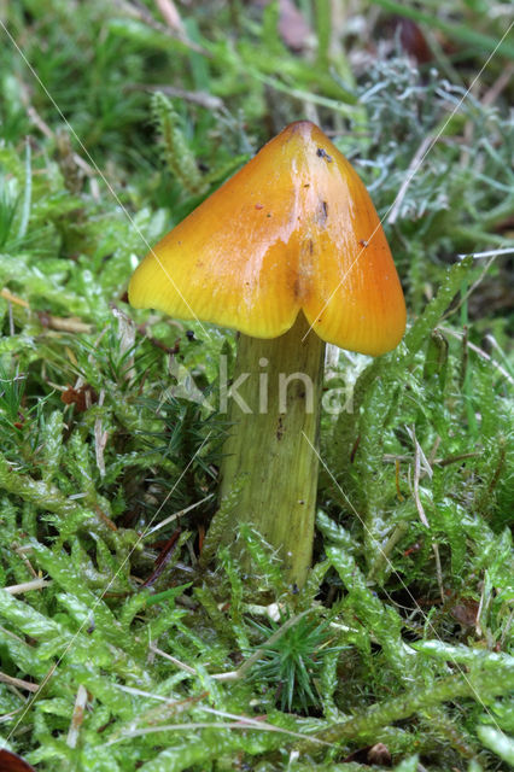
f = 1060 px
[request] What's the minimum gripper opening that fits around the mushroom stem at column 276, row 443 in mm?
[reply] The span of the mushroom stem at column 276, row 443 from edge to edge is 11 mm.
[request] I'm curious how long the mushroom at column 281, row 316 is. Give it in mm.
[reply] The estimated length of the mushroom at column 281, row 316 is 51 mm.
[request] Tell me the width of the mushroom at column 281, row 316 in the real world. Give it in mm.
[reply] A grasp on the mushroom at column 281, row 316 requires a jaw opening of about 31 mm.
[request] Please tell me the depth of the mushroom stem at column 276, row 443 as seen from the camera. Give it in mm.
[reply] Seen from the camera, the mushroom stem at column 276, row 443 lies at a depth of 130 mm.
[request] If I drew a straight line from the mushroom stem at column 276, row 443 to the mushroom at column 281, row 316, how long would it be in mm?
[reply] In the real scene, the mushroom stem at column 276, row 443 and the mushroom at column 281, row 316 are separated by 21 mm, point to point.
